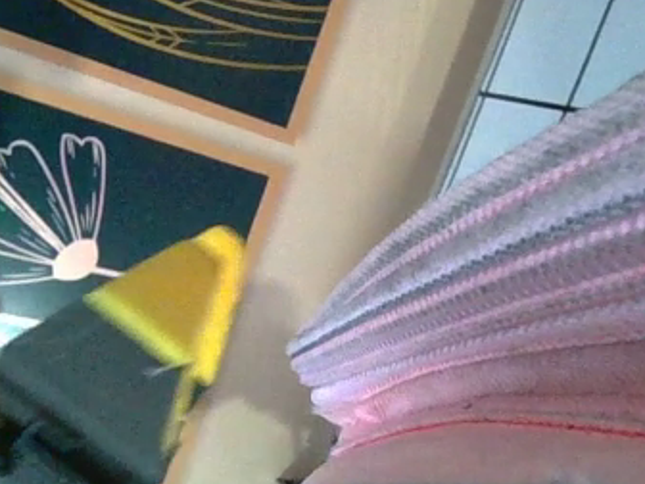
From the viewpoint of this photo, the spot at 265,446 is 72.3cm away.
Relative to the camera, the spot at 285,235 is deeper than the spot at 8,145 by 9.8cm.
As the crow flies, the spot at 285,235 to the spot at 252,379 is 14.0cm.
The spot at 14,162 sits 57.7cm from the camera.
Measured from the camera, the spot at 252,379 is 69.8cm away.
